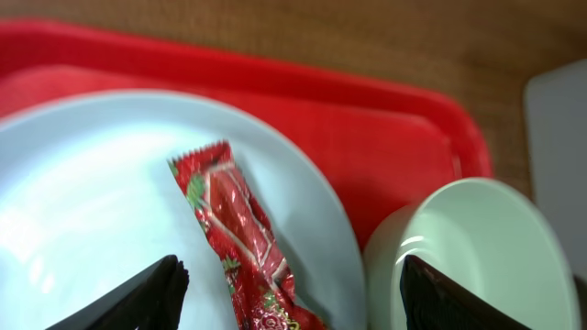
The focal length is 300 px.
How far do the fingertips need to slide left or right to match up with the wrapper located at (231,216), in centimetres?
It's 2.7 centimetres left.
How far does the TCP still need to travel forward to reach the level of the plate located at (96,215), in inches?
I'd say 1.3 inches.
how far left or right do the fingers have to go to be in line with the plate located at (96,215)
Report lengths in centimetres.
About 8.3 centimetres left.
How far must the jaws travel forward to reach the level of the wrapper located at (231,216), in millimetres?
Approx. 37 millimetres.
